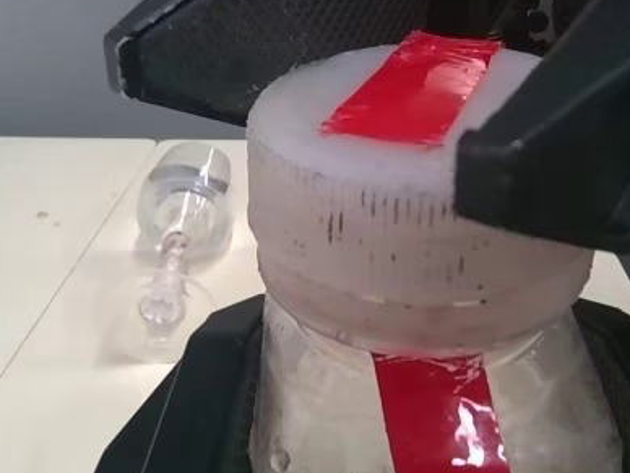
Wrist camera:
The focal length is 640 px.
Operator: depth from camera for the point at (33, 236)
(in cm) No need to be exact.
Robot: 50
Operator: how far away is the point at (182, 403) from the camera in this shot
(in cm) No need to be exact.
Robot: 7
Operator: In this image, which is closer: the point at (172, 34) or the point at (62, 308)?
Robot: point at (172, 34)
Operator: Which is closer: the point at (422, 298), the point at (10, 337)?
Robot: point at (422, 298)
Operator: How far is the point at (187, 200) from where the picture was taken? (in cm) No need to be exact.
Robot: 46
